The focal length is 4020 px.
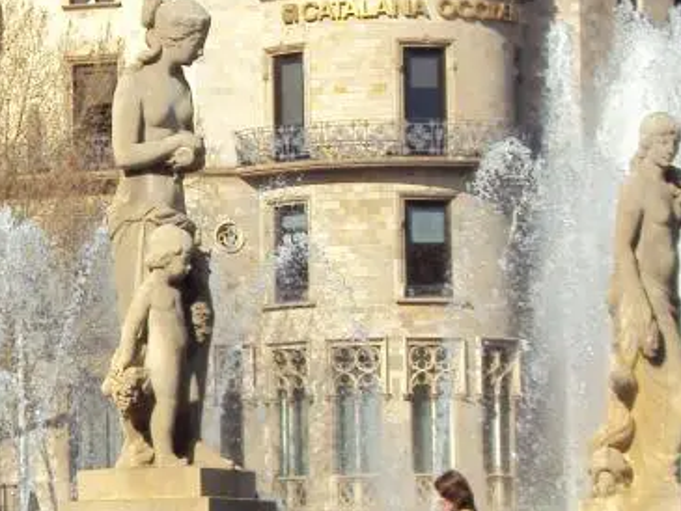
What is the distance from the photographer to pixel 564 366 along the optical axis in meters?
75.8

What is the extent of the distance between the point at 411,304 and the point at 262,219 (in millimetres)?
3448

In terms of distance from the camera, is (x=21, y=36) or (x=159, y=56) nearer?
(x=159, y=56)

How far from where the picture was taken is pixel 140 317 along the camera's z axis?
22400 millimetres

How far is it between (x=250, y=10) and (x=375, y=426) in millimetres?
8683

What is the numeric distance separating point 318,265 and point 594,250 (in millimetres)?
6967

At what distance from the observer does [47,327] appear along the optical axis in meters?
72.3

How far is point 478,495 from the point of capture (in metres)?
73.8

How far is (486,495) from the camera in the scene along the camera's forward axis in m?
74.4

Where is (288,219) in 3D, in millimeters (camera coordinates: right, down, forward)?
(-994, -693, 76505)

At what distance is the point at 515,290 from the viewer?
249 ft

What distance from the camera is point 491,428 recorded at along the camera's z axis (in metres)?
75.0

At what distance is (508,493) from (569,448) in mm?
1413

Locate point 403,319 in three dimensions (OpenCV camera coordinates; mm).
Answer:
(1185, 1203, 75209)

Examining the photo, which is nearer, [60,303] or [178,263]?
[178,263]

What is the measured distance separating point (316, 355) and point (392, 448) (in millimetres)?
2357

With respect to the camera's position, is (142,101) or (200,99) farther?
(200,99)

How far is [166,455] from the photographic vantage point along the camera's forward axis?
2228cm

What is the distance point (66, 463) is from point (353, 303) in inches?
245

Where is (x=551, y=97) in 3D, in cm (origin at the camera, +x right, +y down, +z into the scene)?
(408, -305, 7790)

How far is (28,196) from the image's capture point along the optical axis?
72.0m
